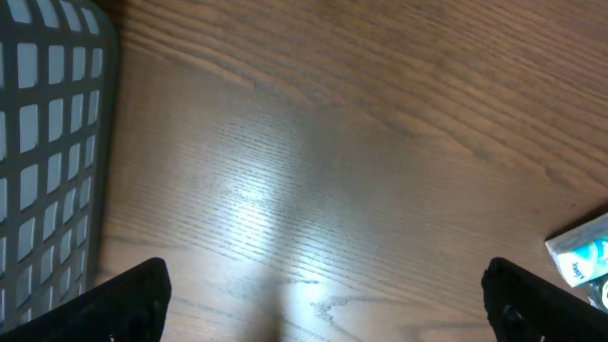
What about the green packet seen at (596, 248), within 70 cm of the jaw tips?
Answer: yep
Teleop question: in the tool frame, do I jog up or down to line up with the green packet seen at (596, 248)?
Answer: down
